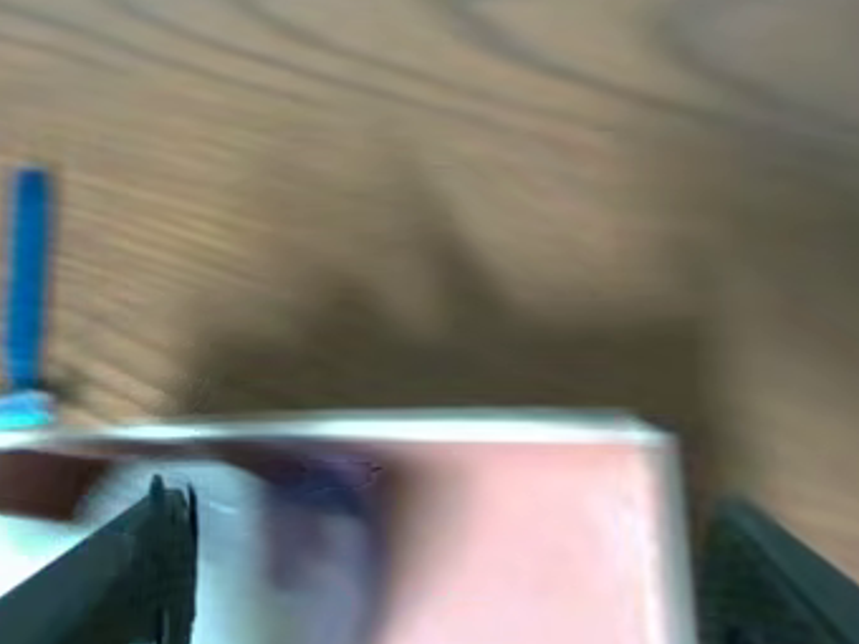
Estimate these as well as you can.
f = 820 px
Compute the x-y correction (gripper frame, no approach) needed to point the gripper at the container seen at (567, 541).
right by 1.5in, down by 4.8in
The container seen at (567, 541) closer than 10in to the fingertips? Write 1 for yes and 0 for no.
1
